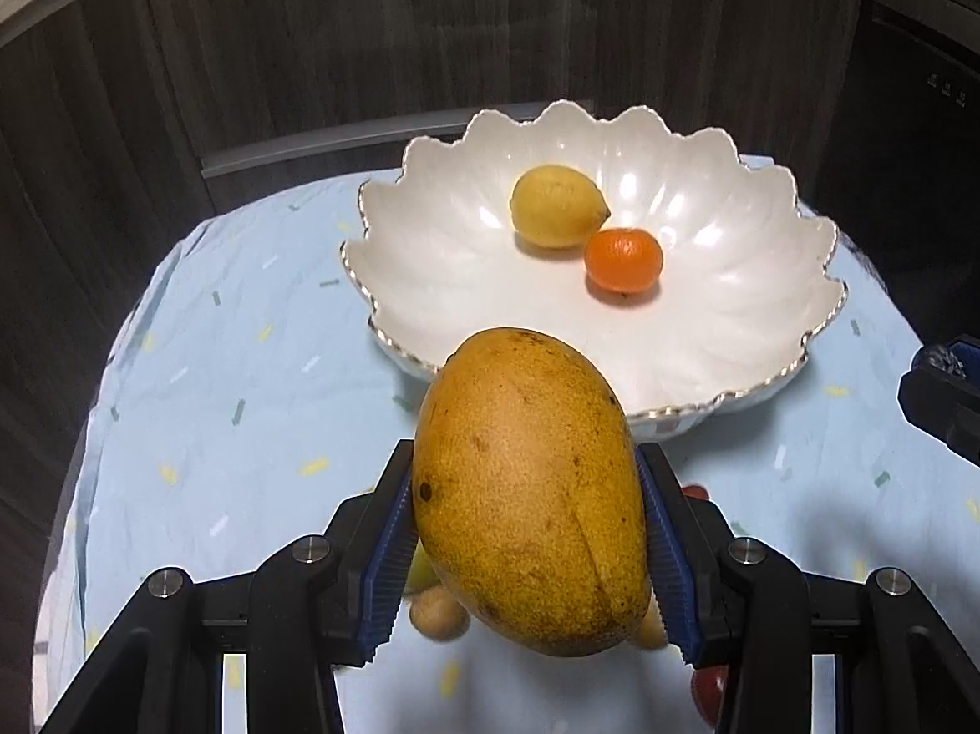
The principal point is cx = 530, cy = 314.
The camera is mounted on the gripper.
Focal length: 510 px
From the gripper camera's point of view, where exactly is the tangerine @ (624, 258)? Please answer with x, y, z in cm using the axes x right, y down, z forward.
(5.6, -3.7, 28.9)
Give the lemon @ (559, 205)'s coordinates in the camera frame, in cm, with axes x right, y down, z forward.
(2.0, -7.2, 30.9)
